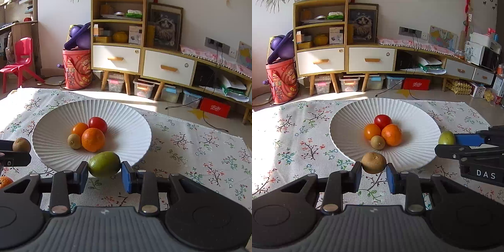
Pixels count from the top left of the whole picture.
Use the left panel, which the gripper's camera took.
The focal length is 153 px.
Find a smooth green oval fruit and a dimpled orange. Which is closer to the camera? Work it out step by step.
Smooth green oval fruit: at (104, 163), depth ≈ 13.1 cm
Dimpled orange: at (3, 182), depth ≈ 17.8 cm
Depths: 13.1 < 17.8
Answer: smooth green oval fruit
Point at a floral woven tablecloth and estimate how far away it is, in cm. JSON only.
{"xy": [197, 154], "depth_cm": 27.1}
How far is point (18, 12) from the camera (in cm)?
125.7
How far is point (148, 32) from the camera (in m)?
0.921
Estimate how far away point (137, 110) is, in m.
0.395
